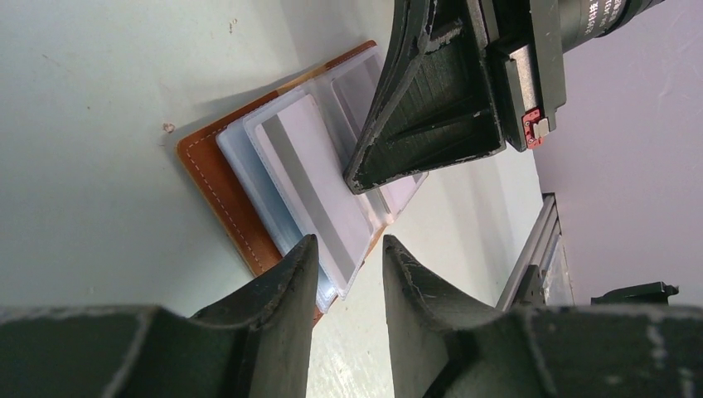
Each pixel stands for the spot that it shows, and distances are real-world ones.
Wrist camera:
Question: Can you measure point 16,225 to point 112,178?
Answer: 0.027 meters.

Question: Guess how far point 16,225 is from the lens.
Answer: 0.098 meters.

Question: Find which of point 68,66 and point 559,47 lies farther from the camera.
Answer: Point 559,47.

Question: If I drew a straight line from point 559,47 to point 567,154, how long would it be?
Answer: 0.535 meters.

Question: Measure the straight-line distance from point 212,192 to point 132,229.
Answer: 0.030 meters.

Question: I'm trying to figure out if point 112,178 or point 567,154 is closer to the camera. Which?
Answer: Point 112,178.

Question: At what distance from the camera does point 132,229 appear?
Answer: 0.120 meters.

